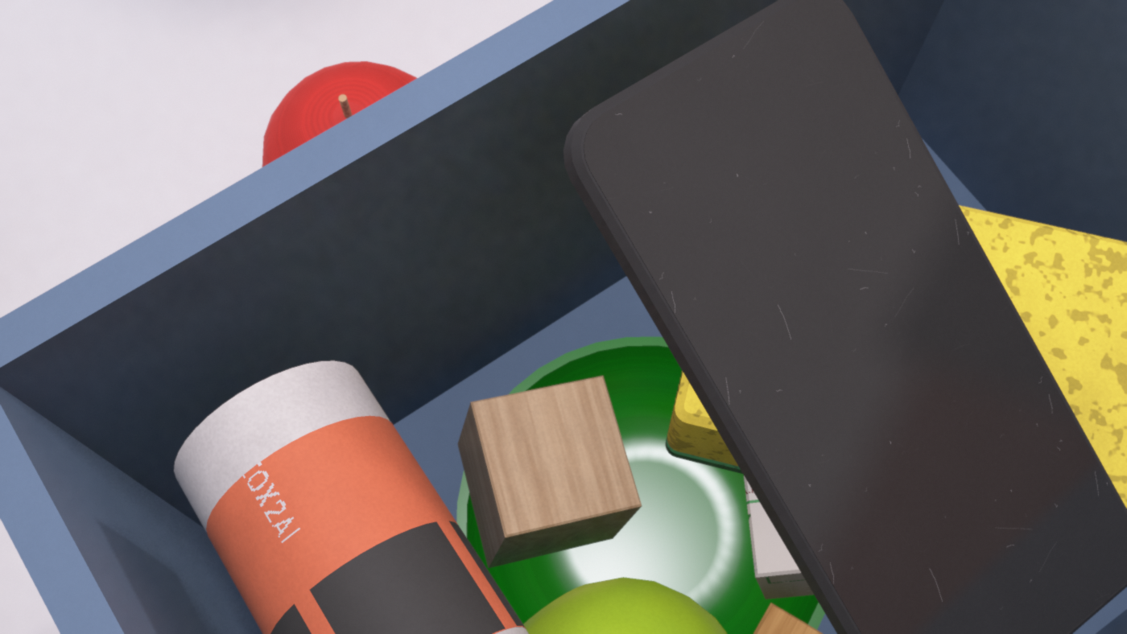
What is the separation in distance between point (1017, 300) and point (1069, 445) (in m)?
0.042

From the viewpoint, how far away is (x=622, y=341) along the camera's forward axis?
0.385 m

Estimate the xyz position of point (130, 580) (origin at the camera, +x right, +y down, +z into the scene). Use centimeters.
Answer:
(-8.7, 5.3, 24.4)

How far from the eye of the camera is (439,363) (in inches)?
15.00

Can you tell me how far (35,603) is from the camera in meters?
0.385

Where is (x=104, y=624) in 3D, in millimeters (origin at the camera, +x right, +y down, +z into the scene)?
(-82, 55, 217)

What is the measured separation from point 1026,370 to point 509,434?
138 millimetres

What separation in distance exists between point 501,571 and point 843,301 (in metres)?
0.167

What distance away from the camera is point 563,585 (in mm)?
380

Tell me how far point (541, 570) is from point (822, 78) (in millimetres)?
193

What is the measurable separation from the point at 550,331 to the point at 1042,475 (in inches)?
7.53

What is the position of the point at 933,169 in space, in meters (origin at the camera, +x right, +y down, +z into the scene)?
(0.078, -0.031, 0.256)

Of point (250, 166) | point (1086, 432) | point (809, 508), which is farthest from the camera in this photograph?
point (250, 166)

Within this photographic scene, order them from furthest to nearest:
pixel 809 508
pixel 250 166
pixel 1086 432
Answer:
1. pixel 250 166
2. pixel 1086 432
3. pixel 809 508

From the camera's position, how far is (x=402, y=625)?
0.736 feet

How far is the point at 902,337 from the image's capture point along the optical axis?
251 mm

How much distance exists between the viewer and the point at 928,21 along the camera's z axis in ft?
1.289

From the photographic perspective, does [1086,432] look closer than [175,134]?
Yes

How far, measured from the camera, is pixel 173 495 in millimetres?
339

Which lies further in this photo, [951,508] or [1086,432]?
[1086,432]

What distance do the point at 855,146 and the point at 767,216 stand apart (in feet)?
0.084

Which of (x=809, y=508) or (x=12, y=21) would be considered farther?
(x=12, y=21)

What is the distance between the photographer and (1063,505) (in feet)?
0.852
